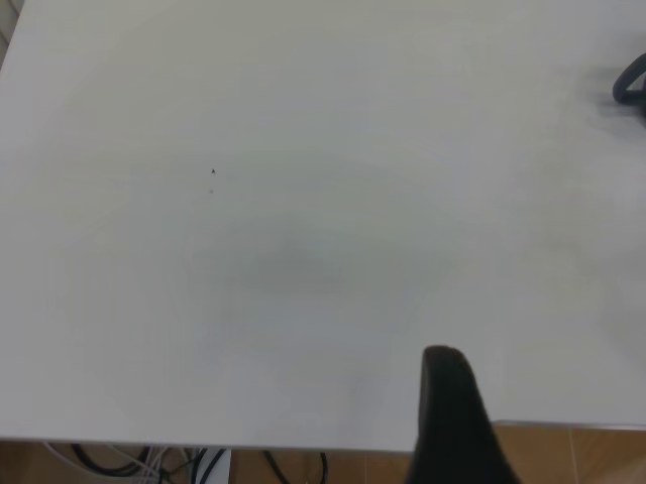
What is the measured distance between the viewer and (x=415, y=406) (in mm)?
100

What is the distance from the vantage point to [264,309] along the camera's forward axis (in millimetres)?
499

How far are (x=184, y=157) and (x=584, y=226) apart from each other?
357mm

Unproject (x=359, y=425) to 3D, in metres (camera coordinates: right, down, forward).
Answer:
(0.022, 0.131, 0.460)

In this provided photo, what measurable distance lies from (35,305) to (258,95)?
0.272 m

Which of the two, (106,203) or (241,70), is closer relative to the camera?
(106,203)

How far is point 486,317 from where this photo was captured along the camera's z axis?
0.496m

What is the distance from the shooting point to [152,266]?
515 millimetres

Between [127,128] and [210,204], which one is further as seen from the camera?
[127,128]

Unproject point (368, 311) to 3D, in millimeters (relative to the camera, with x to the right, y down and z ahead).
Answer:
(32, 50, 498)

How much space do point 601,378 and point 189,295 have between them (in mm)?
328

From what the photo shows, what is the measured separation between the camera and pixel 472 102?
59.0 cm

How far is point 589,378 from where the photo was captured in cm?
47.5

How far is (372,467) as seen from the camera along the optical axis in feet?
4.609

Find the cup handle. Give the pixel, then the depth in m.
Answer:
(631, 82), 0.550 m

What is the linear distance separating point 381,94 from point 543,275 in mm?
228

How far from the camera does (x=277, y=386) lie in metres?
0.472
